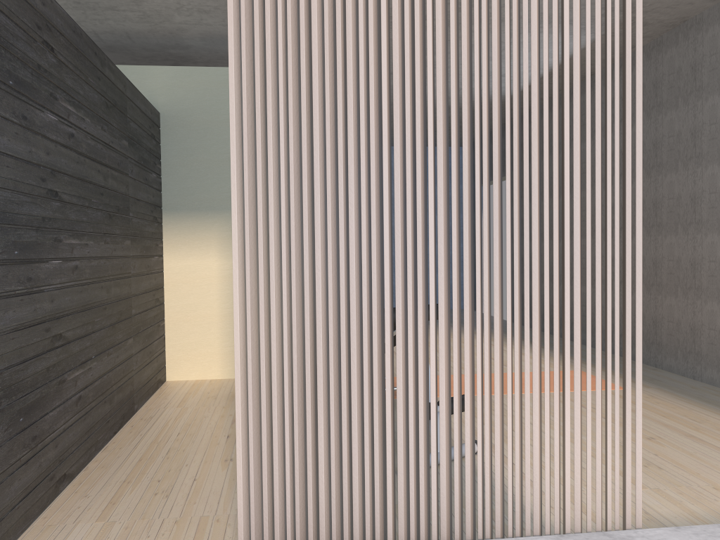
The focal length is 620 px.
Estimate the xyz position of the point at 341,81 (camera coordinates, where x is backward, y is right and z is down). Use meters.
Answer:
(-1.59, -0.05, -0.48)

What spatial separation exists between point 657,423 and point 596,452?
2239 millimetres

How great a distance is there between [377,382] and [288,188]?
55cm

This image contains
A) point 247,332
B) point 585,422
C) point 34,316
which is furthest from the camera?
point 585,422

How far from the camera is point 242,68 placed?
157 cm

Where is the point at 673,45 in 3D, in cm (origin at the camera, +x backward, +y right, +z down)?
(-498, 250, -180)

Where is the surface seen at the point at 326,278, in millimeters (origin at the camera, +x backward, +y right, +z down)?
(-1630, -87, 21)

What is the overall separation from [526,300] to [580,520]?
623mm

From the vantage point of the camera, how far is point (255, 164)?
1.61 metres

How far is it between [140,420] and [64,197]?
1.63 metres

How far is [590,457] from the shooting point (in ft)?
5.58

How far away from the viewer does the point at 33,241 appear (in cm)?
245

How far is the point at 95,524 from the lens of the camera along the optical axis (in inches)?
93.5

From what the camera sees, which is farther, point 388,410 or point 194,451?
point 194,451

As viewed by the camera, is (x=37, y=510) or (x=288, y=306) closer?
(x=288, y=306)

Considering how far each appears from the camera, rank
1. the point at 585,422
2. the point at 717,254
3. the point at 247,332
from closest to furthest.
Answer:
the point at 247,332
the point at 585,422
the point at 717,254

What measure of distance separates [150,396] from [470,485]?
3329 millimetres

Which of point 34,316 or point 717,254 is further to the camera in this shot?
point 717,254

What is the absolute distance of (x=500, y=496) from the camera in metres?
1.69

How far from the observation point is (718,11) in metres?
4.46

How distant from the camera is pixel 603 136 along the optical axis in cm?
610

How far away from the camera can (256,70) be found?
1569mm

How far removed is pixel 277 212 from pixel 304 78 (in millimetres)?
346
